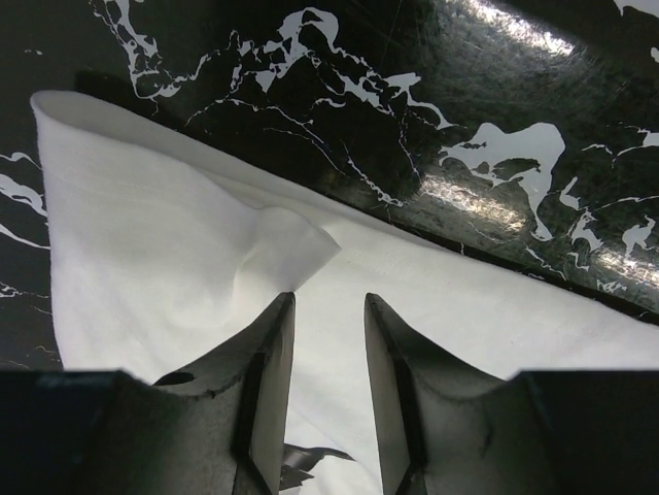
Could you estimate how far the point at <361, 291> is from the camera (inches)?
The depth is 7.1 inches.
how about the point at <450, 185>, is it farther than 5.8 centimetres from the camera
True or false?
True.
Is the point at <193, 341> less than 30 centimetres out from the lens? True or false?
True.
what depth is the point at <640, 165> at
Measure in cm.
Looks like 13.3 centimetres.
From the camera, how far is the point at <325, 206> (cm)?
The depth is 15.3 centimetres.
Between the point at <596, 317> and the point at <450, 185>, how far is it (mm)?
Roughly 92 millimetres in a straight line.
